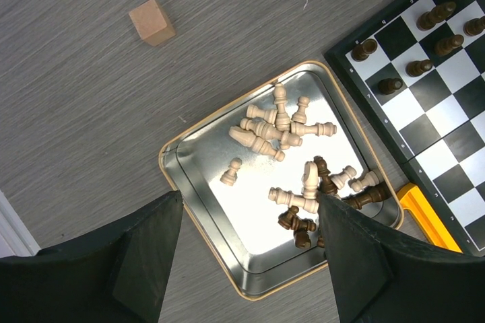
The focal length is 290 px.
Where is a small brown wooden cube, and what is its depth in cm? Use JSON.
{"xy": [152, 21], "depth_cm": 28.9}
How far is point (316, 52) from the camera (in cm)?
31.1
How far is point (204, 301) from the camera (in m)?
0.359
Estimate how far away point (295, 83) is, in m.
0.313
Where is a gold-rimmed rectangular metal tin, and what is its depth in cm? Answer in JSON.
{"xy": [199, 161], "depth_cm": 33.3}
